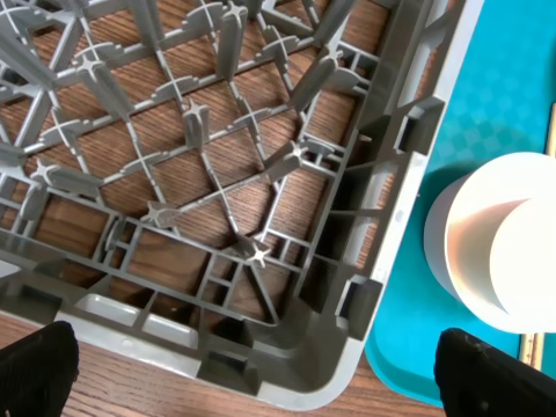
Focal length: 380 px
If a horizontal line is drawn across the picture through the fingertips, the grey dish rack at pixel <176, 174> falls above it.
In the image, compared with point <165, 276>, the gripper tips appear lower.
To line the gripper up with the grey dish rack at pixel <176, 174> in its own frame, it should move 5.7 centimeters left and 2.2 centimeters down.
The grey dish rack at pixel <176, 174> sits 18.8 centimeters from the gripper's fingertips.
